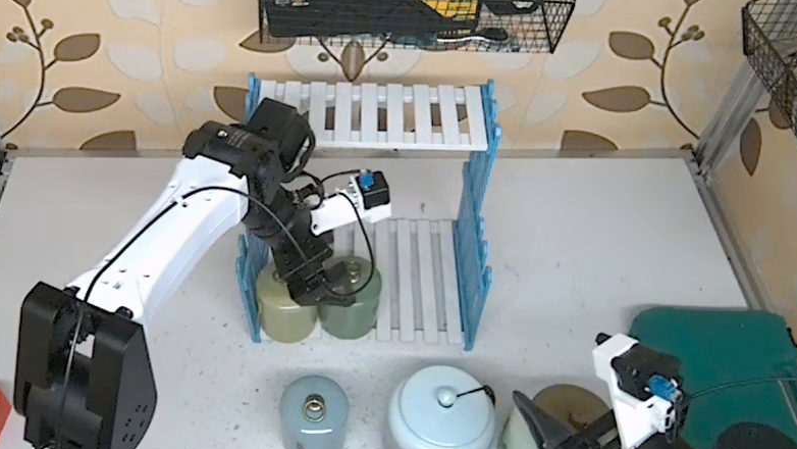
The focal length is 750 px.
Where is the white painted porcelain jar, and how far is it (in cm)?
(439, 419), 82.2 cm
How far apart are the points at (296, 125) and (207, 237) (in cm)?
19.2
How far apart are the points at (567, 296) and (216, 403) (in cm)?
51.0
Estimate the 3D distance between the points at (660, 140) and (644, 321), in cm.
39.7
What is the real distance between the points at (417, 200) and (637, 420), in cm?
62.2
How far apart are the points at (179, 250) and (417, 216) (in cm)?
60.4
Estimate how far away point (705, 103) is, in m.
1.18
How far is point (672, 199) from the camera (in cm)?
118.9
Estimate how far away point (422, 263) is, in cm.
107.3
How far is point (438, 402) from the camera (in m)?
0.82
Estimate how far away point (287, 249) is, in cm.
80.1
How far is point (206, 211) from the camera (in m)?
0.62
